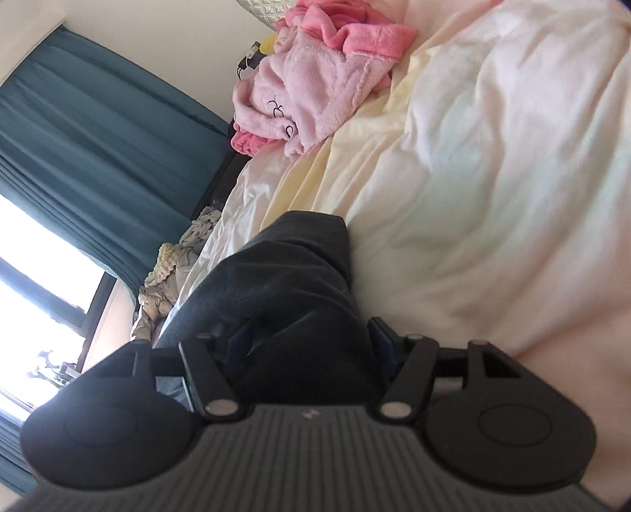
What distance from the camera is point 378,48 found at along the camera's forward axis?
0.898 feet

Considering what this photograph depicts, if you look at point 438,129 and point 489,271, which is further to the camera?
point 438,129

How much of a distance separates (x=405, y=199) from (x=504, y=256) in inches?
3.96

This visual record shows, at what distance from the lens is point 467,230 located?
0.471ft

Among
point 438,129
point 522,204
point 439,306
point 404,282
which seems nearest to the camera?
point 522,204

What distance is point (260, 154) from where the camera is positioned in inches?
23.37

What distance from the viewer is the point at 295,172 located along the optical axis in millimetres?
412

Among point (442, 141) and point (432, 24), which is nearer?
point (442, 141)

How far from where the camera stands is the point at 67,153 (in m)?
1.19

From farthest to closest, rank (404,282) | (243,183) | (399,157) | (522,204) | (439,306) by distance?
(243,183), (399,157), (404,282), (439,306), (522,204)

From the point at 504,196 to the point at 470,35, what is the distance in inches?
7.83

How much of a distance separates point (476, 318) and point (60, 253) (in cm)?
199.5

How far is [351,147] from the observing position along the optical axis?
1.006 ft

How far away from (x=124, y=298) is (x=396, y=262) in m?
1.70

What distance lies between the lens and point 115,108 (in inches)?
53.30

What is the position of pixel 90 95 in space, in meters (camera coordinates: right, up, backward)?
(-1.350, 0.982, -1.246)

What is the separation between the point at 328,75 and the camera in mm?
346

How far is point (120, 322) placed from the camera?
1.42m

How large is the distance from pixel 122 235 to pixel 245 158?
2.889ft

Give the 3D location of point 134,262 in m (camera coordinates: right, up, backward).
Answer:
(-0.944, -0.049, -1.397)

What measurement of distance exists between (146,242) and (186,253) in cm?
49.4

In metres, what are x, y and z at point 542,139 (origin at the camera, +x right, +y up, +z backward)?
(0.120, 0.059, -0.107)
